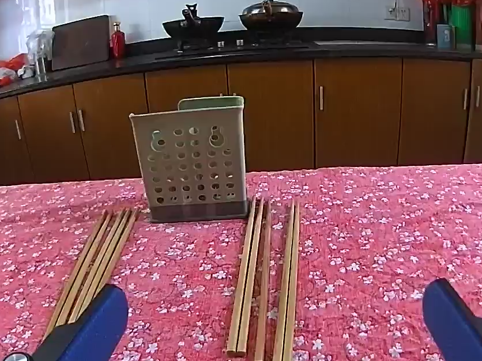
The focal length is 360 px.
Judging by the image, how wide do you think the perforated pale plastic holder is? Roughly is fine.

12 cm

